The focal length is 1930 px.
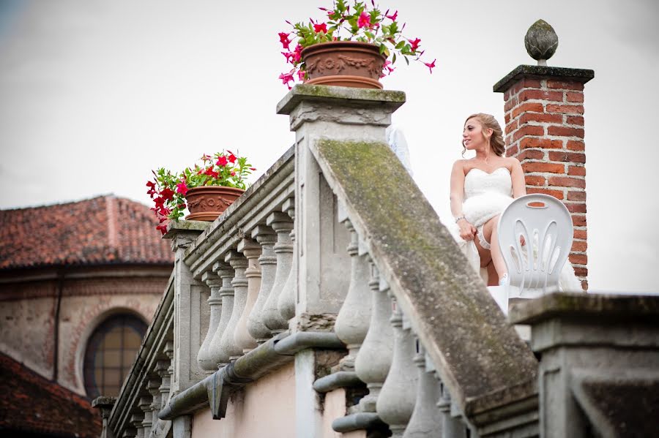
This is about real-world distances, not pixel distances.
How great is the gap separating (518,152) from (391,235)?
7.91m

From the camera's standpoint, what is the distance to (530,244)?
966cm

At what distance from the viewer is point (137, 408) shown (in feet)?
48.6

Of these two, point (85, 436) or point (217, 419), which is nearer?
point (217, 419)

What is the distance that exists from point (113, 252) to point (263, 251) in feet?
133

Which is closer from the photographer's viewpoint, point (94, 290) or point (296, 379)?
point (296, 379)

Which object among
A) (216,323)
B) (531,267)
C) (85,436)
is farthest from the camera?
(85,436)

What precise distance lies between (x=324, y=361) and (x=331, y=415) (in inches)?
12.5

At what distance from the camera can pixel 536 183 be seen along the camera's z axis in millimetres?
14413

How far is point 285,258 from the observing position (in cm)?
924

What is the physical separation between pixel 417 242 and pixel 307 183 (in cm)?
154

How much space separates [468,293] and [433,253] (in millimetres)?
415

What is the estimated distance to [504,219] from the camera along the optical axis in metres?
9.70

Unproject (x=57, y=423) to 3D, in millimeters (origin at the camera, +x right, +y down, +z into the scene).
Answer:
(-6356, 4790, 45163)

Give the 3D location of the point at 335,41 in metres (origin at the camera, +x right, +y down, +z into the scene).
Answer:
(0.03, -0.78, 8.52)

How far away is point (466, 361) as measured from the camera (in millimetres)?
5787

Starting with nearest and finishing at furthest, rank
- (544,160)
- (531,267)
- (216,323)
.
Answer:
(531,267), (216,323), (544,160)

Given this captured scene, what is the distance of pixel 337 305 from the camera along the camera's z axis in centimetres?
819

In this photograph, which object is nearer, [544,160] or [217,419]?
[217,419]

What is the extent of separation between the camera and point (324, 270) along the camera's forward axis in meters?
8.19

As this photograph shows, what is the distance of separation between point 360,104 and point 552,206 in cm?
186

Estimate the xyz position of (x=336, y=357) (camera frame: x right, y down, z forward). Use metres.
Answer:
(0.03, 0.58, 8.08)

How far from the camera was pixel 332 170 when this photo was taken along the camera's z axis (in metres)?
7.76
